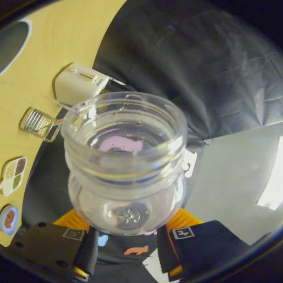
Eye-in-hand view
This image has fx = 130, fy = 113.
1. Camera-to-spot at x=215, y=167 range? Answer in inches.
47.3 inches
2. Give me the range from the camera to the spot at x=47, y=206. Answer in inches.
19.6 inches
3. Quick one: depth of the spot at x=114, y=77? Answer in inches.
34.2 inches
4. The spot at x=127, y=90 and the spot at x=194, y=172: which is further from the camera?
the spot at x=194, y=172
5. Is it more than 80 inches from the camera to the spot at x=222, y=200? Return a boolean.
false
